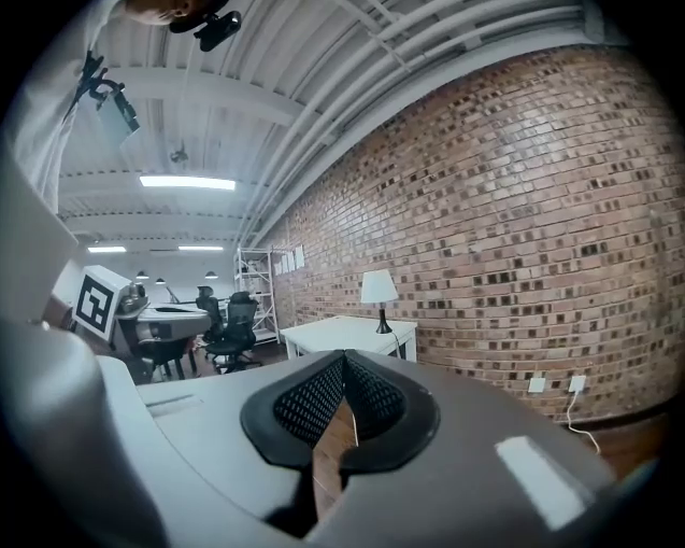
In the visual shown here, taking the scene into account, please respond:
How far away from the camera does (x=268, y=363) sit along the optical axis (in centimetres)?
214.0

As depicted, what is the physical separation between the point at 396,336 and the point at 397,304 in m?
0.336

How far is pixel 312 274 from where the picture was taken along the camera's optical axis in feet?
6.390

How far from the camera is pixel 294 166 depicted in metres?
1.744

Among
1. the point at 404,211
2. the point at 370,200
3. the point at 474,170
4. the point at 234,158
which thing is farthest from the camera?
the point at 234,158

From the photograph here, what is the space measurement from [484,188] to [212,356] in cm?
396.5

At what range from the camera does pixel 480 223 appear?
2.277ft

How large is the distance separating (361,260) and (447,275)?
0.687 m

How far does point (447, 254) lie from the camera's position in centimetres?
84.4

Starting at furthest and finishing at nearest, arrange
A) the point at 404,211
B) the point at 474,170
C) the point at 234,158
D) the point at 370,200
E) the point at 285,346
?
the point at 285,346 → the point at 234,158 → the point at 370,200 → the point at 404,211 → the point at 474,170

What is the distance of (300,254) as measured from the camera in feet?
7.089

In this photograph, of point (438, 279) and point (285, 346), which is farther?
point (285, 346)

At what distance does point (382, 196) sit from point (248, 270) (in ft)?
9.593

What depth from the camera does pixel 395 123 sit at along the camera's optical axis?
38.94 inches

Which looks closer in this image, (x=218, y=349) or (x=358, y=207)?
(x=358, y=207)

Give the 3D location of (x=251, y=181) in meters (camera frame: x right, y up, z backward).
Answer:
(-1.632, 1.640, -2.426)

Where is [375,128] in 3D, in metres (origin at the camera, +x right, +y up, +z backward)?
(0.296, 1.294, -1.134)

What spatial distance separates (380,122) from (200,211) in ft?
13.318

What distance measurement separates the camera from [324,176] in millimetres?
1707

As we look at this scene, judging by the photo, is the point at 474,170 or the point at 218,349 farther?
the point at 218,349

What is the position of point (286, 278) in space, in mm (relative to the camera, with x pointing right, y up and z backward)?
(-914, -72, -2570)

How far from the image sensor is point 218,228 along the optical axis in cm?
352.6

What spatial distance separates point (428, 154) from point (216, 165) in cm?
278.9
